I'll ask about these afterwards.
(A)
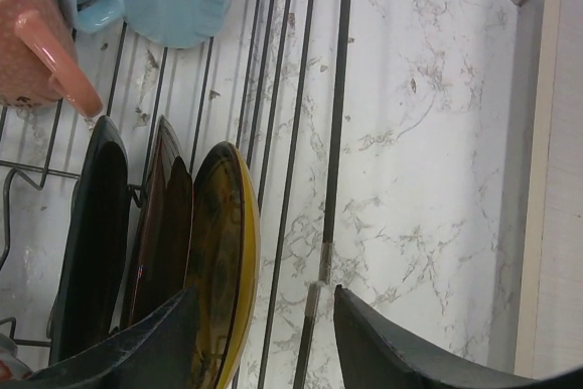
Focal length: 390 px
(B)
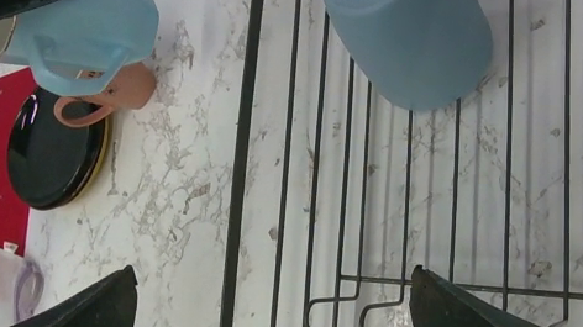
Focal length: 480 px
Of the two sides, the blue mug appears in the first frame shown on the left.
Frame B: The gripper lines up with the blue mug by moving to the right.
